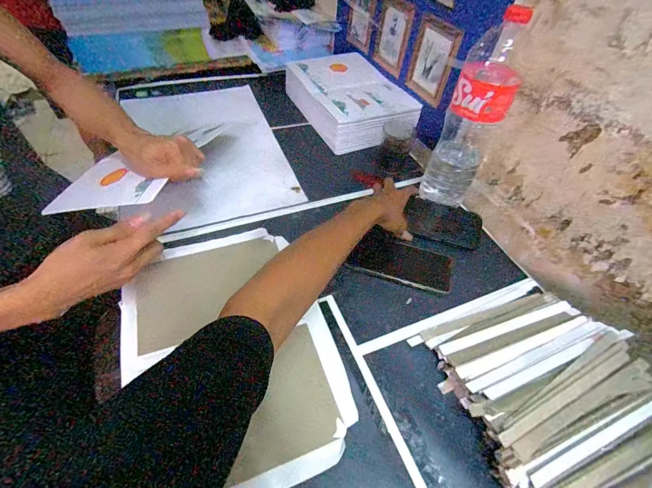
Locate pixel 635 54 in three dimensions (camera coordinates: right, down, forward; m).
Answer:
(0.378, -0.232, 0.391)

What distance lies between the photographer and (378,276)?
1.688 ft

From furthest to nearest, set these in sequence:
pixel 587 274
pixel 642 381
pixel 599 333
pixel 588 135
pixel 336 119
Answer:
1. pixel 336 119
2. pixel 587 274
3. pixel 588 135
4. pixel 599 333
5. pixel 642 381

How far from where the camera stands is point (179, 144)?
461 mm

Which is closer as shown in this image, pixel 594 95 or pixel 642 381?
pixel 642 381

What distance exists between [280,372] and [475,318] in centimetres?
28.6

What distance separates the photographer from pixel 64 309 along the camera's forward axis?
358 mm

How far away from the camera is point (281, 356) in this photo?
0.420 metres

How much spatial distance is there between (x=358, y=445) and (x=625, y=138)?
515 millimetres

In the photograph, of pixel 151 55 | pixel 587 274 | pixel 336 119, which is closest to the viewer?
pixel 587 274

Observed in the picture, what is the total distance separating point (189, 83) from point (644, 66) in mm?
920

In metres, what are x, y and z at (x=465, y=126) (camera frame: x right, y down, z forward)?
(0.234, -0.197, 0.537)

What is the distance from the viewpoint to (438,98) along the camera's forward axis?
26.73 inches

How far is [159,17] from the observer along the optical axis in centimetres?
78.0

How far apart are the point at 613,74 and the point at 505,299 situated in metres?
0.330

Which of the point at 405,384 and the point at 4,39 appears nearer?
the point at 405,384

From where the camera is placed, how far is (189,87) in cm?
86.0

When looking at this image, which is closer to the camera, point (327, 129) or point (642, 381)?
point (642, 381)

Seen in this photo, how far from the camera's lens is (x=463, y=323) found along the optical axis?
1.500 feet

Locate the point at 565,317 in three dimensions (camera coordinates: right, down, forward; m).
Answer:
(0.331, 0.102, 0.441)

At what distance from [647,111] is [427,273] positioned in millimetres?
338

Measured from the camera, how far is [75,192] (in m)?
0.536

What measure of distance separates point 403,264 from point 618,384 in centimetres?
29.6
